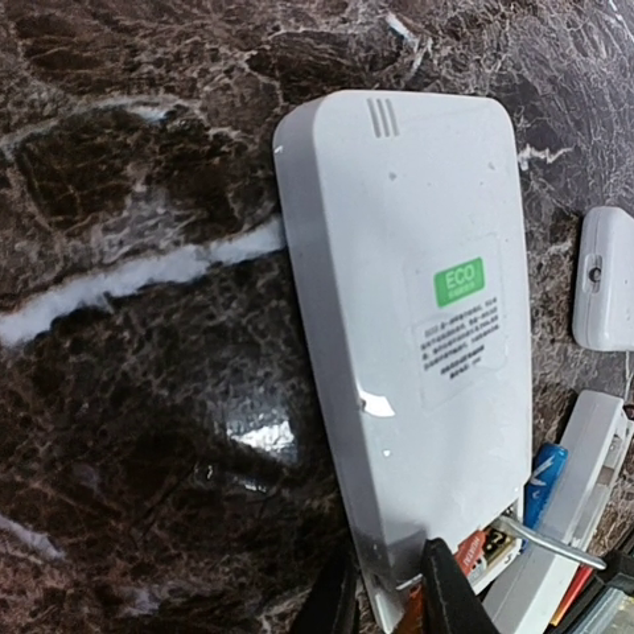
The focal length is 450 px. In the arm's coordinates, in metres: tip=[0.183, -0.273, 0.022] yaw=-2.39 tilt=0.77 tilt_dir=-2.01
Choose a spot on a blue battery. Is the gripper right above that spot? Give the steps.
Blue battery: at (551, 458)
Spot straight below the gripper: (355, 535)
Gap right in the image ≈ 0.082 m
Gap up in the image ≈ -0.007 m, after correcting for the viewing angle (in raw pixels, the point is above the landing spot)
Image right, in the arm's axes = (cos(yaw), sin(yaw)) = (cos(-2.39), sin(-2.39)) = (-0.731, -0.683)
Image up, in the arm's axes = (-sin(yaw), cos(yaw)) = (0.683, -0.731)
Move = gap right × image right + gap up × image up = 0.082 × (-0.731, -0.683) + (-0.007) × (0.683, -0.731) = (-0.065, -0.051) m
Target = tip + move = (0.183, -0.273) + (-0.065, -0.051) = (0.118, -0.324) m
Length of the move = √((-0.065)² + (-0.051)²) = 0.083 m
Lined up (within 0.02 m)? 0.083 ≥ 0.02, so no
